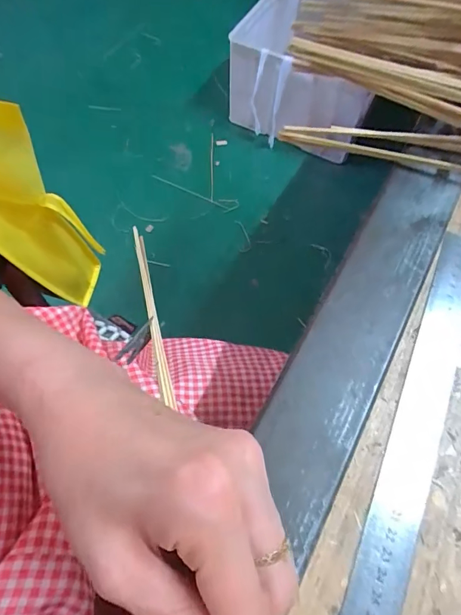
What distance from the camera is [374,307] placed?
284 mm

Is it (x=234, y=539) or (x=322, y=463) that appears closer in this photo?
(x=234, y=539)

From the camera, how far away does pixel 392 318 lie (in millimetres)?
282

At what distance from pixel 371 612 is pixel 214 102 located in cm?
134.6

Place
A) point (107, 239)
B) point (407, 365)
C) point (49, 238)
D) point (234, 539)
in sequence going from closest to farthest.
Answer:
point (234, 539) < point (407, 365) < point (49, 238) < point (107, 239)

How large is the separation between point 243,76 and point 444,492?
4.009 feet

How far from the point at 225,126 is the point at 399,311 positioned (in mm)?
1175

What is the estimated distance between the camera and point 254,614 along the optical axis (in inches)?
5.40

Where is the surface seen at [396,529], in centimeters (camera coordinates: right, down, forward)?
(9.2, 12.2, 23.3)

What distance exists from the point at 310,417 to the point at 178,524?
13.7cm

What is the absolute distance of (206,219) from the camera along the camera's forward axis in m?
1.132

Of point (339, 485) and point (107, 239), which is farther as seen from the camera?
point (107, 239)

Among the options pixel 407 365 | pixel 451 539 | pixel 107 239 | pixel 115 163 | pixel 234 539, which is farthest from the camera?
pixel 115 163

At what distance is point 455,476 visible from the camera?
0.244m

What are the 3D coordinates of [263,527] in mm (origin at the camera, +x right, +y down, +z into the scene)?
(12, 77, 149)

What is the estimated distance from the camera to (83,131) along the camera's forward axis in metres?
1.369

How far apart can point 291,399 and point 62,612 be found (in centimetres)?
19.4

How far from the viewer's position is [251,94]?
1.173 m

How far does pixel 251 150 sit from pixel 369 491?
1.220 meters

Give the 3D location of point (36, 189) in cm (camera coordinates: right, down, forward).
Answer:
(-18.5, -11.3, 38.7)

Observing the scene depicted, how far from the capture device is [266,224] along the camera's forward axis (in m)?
1.131

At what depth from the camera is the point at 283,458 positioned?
240 millimetres

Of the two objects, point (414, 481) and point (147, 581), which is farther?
point (414, 481)
